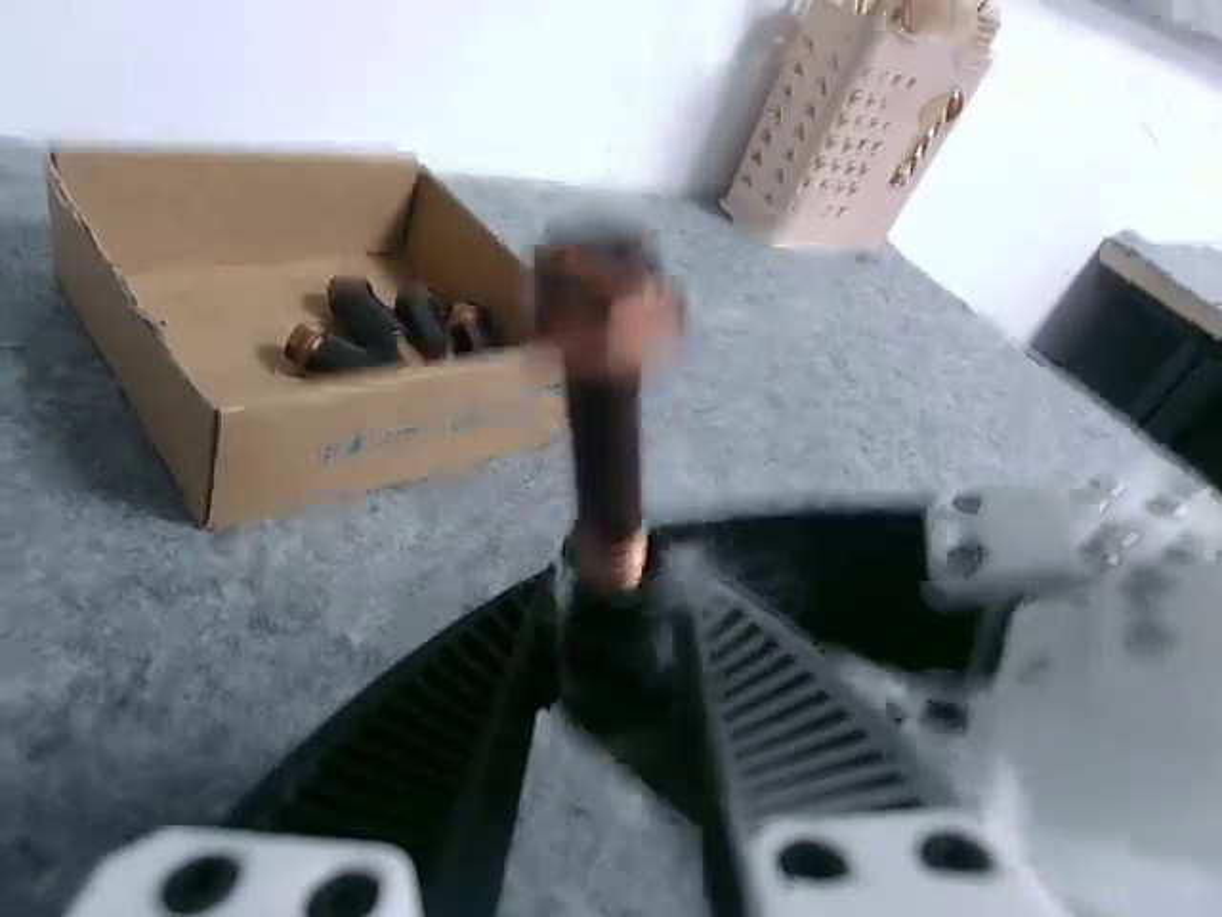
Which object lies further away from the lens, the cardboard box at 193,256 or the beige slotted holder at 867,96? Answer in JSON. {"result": "beige slotted holder"}
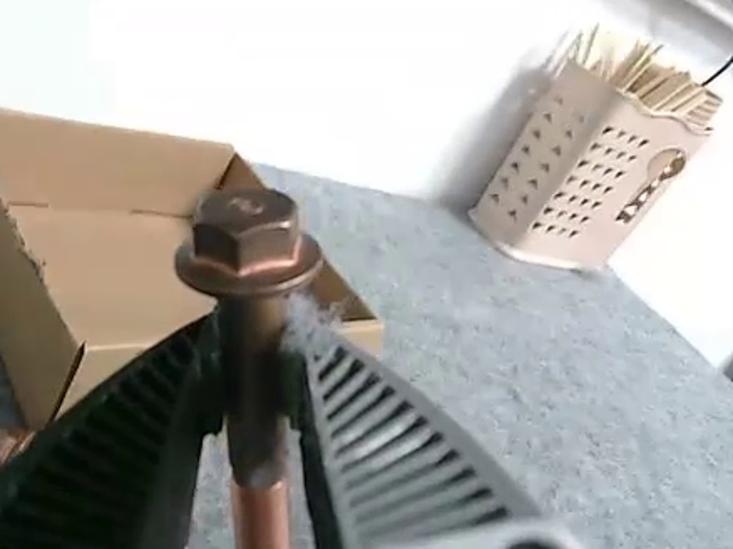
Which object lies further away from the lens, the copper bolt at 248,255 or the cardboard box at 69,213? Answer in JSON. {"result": "cardboard box"}
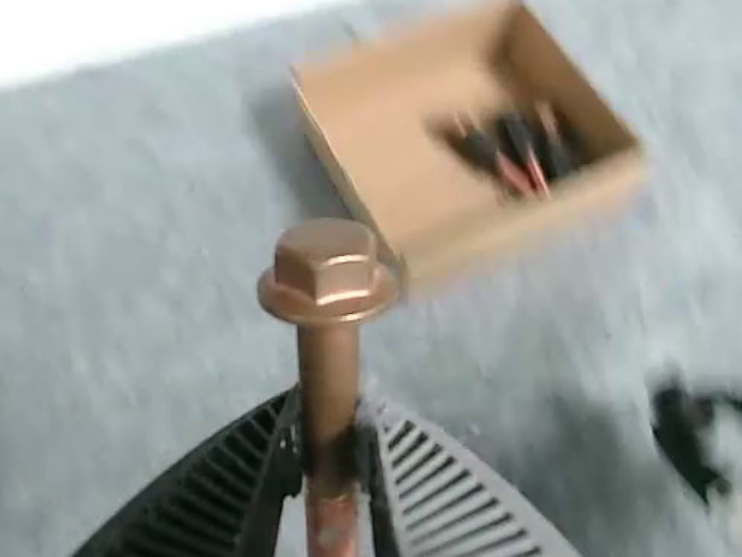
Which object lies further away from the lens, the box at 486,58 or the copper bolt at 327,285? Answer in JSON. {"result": "box"}
